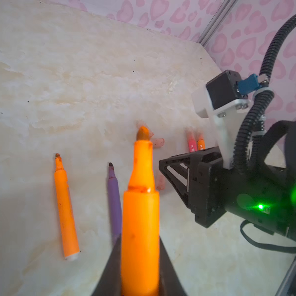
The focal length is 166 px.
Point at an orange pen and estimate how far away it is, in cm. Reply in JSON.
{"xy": [140, 205], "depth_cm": 6.5}
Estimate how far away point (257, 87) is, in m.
0.157
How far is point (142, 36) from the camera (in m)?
0.528
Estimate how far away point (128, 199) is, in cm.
6.7
